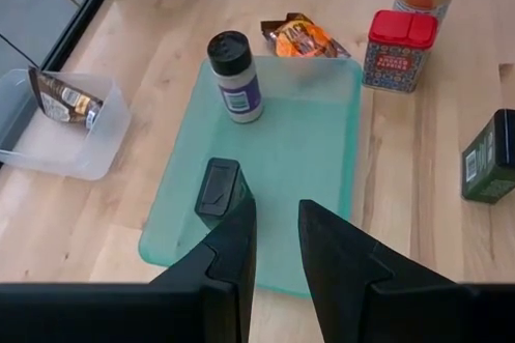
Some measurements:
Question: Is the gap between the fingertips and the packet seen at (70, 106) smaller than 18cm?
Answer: no

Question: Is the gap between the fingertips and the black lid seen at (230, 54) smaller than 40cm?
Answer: yes

